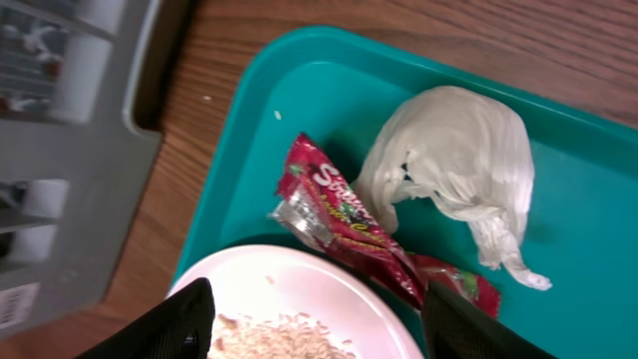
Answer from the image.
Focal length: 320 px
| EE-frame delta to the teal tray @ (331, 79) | 8 mm to the right, 46 mm up, 121 mm forward |
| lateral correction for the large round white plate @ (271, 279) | Left |
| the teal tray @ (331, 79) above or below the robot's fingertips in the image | Above |
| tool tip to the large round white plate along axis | 84 mm |
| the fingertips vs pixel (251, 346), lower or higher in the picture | Higher |
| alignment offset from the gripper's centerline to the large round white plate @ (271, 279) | 28 mm to the left, 69 mm down |
